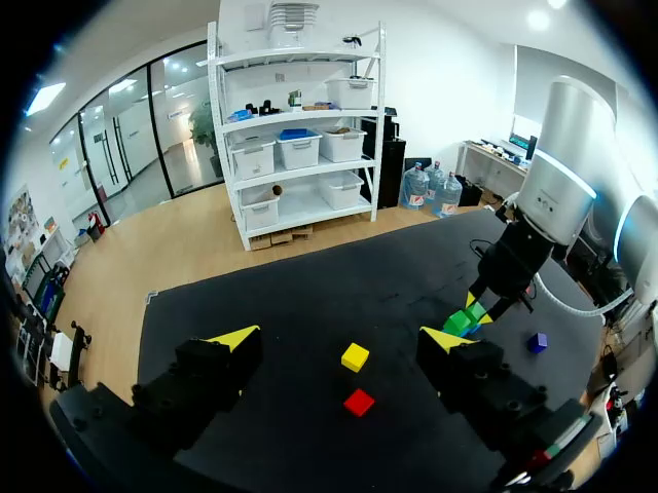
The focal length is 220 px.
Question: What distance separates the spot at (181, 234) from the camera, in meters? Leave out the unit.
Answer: 1.843

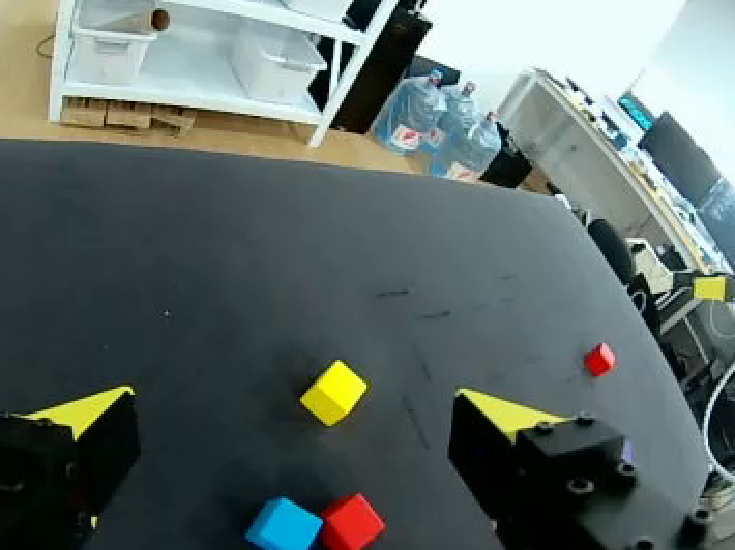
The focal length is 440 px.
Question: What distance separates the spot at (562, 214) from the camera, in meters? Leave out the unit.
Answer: 0.870

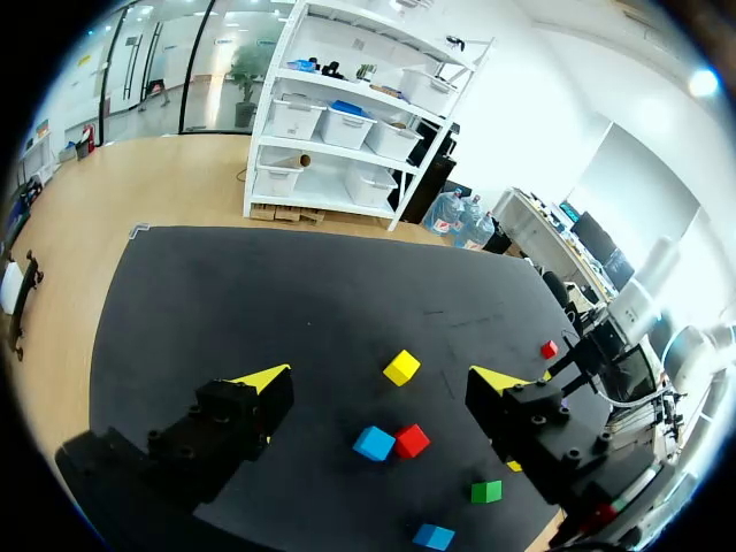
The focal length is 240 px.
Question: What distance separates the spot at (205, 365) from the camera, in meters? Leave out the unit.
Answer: 0.210

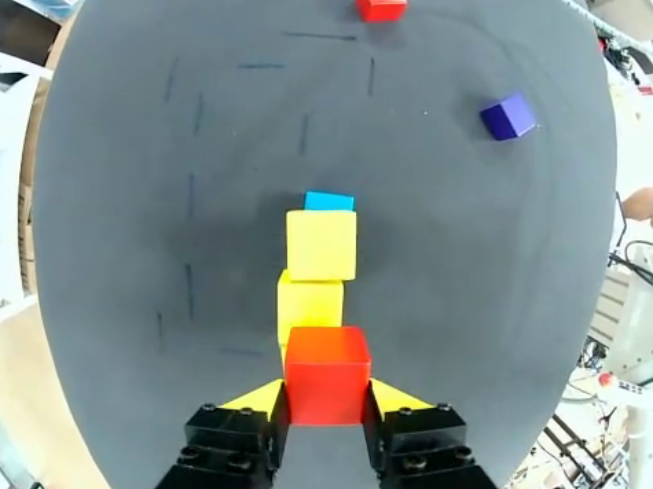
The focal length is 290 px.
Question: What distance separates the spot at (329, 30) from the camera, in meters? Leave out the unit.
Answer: 0.191

